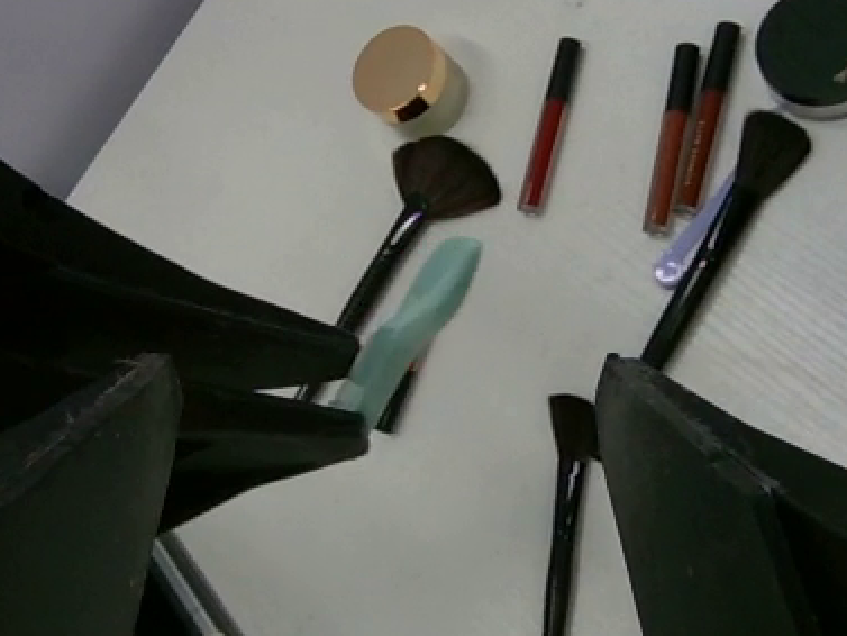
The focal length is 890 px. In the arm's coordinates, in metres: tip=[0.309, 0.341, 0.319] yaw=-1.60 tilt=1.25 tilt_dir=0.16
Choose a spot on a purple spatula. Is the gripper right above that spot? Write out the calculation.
Purple spatula: pixel (684, 237)
Spot straight below the gripper: (735, 494)
Error right in the picture ≈ -0.009 m
Error up in the picture ≈ 0.125 m
Picture right, in the arm's axes = (cos(yaw), sin(yaw)) = (cos(-1.60), sin(-1.60)) = (-0.029, -1.000)
Picture up, in the arm's axes = (-sin(yaw), cos(yaw)) = (1.000, -0.029)
Move = error right × picture right + error up × picture up = -0.009 × (-0.029, -1.000) + 0.125 × (1.000, -0.029) = (0.125, 0.005) m
New position = tip + move = (0.309, 0.341) + (0.125, 0.005) = (0.434, 0.346) m
Distance to move = √(0.125² + 0.005²) = 0.125 m
Lined up (within 0.02 m)? 0.125 ≥ 0.02, so no
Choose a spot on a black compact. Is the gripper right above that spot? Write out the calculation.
Black compact: pixel (827, 46)
Spot straight below the gripper: (735, 494)
Error right in the picture ≈ 0.071 m
Error up in the picture ≈ 0.197 m
Picture right, in the arm's axes = (cos(yaw), sin(yaw)) = (cos(-1.60), sin(-1.60)) = (-0.029, -1.000)
Picture up, in the arm's axes = (-sin(yaw), cos(yaw)) = (1.000, -0.029)
Move = error right × picture right + error up × picture up = 0.071 × (-0.029, -1.000) + 0.197 × (1.000, -0.029) = (0.195, -0.077) m
New position = tip + move = (0.309, 0.341) + (0.195, -0.077) = (0.504, 0.264) m
Distance to move = √(0.195² + (-0.077)²) = 0.210 m
Lined up (within 0.02 m)? 0.210 ≥ 0.02, so no
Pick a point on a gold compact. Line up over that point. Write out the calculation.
Gold compact: pixel (407, 77)
Spot straight below the gripper: (735, 494)
Error right in the picture ≈ -0.141 m
Error up in the picture ≈ 0.233 m
Picture right, in the arm's axes = (cos(yaw), sin(yaw)) = (cos(-1.60), sin(-1.60)) = (-0.029, -1.000)
Picture up, in the arm's axes = (-sin(yaw), cos(yaw)) = (1.000, -0.029)
Move = error right × picture right + error up × picture up = -0.141 × (-0.029, -1.000) + 0.233 × (1.000, -0.029) = (0.237, 0.134) m
New position = tip + move = (0.309, 0.341) + (0.237, 0.134) = (0.546, 0.475) m
Distance to move = √(0.237² + 0.134²) = 0.272 m
Lined up before moving (within 0.02 m)? 0.272 ≥ 0.02, so no
